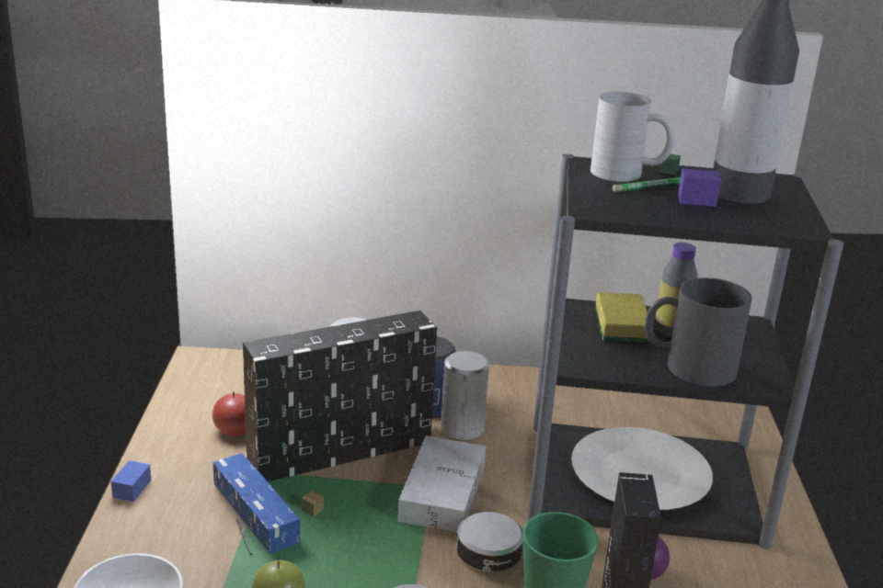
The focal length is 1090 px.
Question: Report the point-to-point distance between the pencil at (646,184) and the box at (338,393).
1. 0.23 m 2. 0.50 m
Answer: 2

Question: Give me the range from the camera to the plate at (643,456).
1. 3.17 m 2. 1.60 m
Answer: 2

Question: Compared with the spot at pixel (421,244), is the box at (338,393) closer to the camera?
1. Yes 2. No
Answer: 1

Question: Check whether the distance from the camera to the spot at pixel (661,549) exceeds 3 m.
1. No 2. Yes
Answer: 1

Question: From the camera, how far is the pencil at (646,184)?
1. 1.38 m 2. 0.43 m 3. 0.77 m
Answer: 1

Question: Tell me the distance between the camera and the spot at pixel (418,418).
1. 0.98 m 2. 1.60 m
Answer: 2

